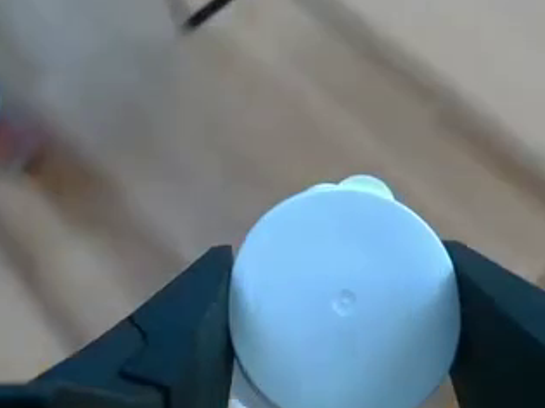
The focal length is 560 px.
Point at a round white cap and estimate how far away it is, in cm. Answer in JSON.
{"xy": [345, 284], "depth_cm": 9.2}
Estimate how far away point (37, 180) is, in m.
0.376
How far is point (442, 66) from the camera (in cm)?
22.0
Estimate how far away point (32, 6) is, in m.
0.443
